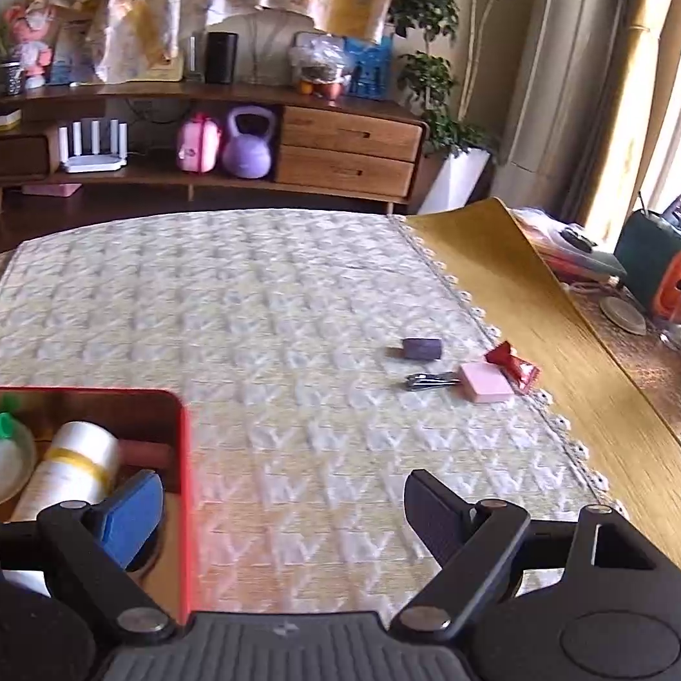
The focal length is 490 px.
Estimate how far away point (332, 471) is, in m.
0.328
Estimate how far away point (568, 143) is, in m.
1.463
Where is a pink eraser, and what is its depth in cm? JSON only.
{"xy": [484, 384], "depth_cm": 40.4}
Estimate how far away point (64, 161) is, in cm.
158.5
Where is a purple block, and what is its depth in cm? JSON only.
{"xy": [416, 347], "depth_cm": 43.0}
